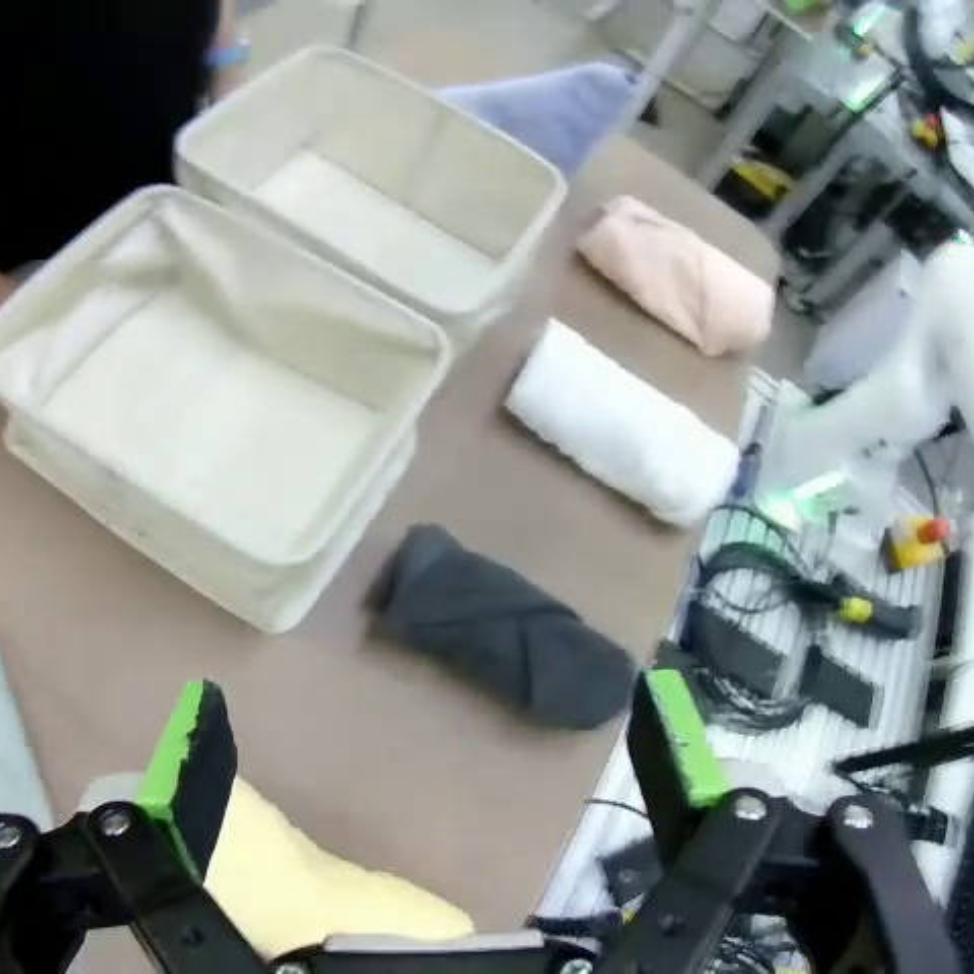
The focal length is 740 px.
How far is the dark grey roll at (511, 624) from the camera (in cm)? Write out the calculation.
Physical size ≈ 8.0 cm
Endpoints: (479, 683), (534, 586)
Apparent size = √((534 - 479)² + (683 - 586)²) = 112 px
Distance = focal length · physical size / apparent size = 740 · 8.0 / 112 = 52.9 cm
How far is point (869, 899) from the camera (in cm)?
7.2
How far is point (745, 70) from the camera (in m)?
2.982
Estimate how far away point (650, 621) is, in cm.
61.6
